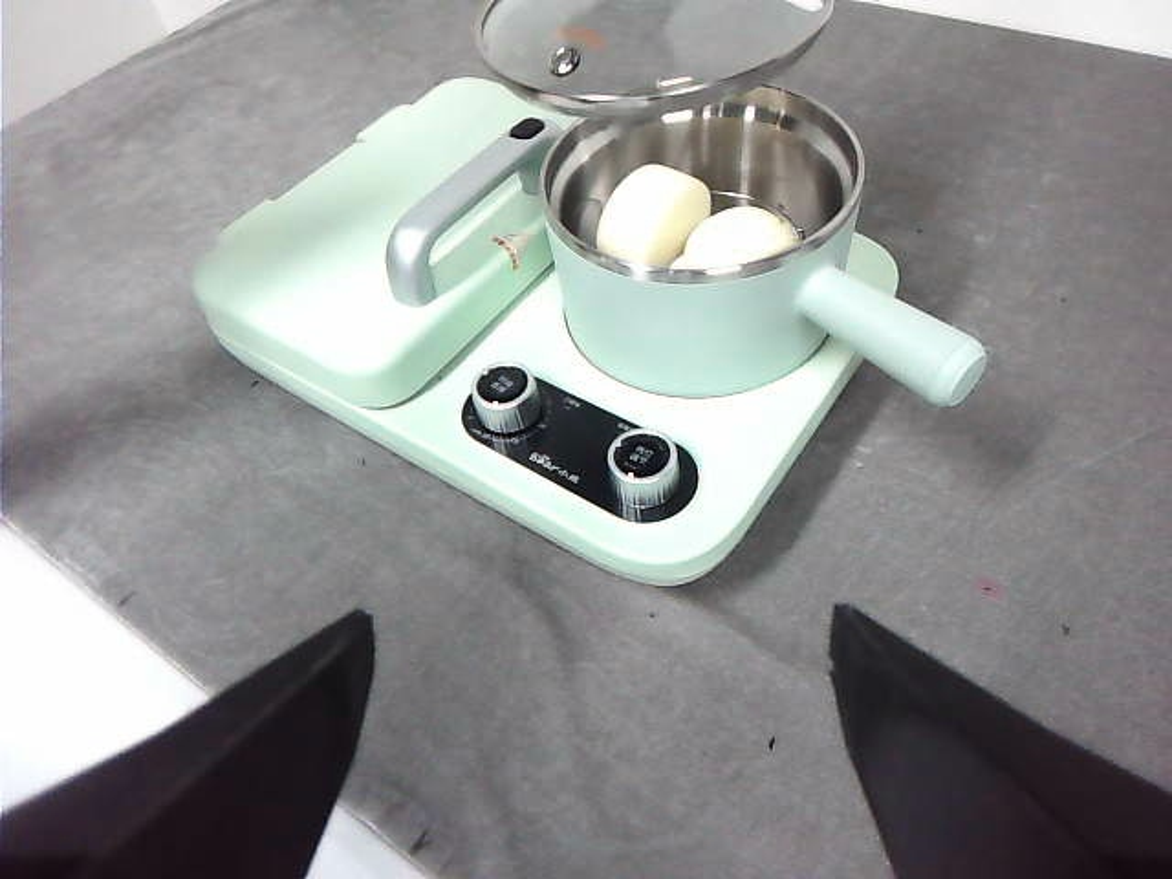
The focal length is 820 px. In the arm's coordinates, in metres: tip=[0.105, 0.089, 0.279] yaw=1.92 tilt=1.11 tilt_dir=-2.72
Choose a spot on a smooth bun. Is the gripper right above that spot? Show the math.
Smooth bun: pixel (654, 213)
Spot straight below the gripper: below the picture
Offset right in the picture ≈ 0.008 m
Offset up in the picture ≈ 0.300 m
Picture right, in the arm's axes = (cos(yaw), sin(yaw)) = (cos(1.92), sin(1.92)) = (-0.342, 0.940)
Picture up, in the arm's axes = (-sin(yaw), cos(yaw)) = (-0.940, -0.342)
Move = offset right · picture right + offset up · picture up = 0.008 · (-0.342, 0.940) + 0.300 · (-0.940, -0.342) = (-0.285, -0.095) m
Target = tip + move = (0.105, 0.089) + (-0.285, -0.095) = (-0.180, -0.006) m
Length of the move = √((-0.285)² + (-0.095)²) = 0.300 m
Lined up (within 0.02 m)? 0.300 ≥ 0.02, so no
